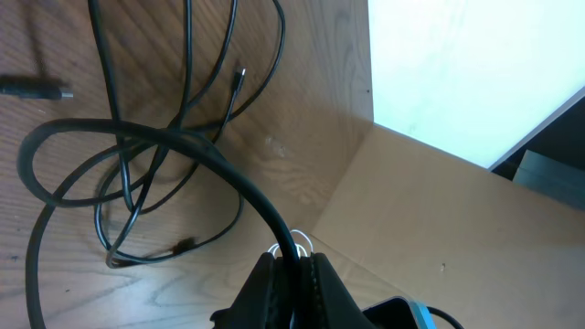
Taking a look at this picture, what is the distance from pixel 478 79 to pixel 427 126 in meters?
0.26

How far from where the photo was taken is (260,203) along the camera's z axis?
0.09 meters

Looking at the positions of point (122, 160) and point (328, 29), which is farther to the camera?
point (328, 29)

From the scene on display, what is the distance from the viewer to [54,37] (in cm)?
17.2

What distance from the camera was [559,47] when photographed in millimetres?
427

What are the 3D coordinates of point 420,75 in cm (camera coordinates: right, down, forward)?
(27.1, -19.4, 63.9)

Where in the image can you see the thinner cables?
(137,205)

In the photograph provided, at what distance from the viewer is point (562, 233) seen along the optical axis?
0.74 metres

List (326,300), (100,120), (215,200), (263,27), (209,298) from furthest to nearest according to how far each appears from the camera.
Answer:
(209,298), (215,200), (263,27), (100,120), (326,300)

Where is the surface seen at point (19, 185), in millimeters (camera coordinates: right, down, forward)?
(-180, 14, 192)

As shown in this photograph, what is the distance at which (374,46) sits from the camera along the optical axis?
632mm

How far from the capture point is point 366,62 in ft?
2.15

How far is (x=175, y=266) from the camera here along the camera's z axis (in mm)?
386

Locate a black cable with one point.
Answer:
(245,190)

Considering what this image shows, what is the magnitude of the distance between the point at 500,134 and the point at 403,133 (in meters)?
0.28

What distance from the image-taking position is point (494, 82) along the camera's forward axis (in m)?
0.55

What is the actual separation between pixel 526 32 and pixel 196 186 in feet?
1.68

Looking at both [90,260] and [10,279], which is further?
[90,260]

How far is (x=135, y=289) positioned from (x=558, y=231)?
93.9 cm
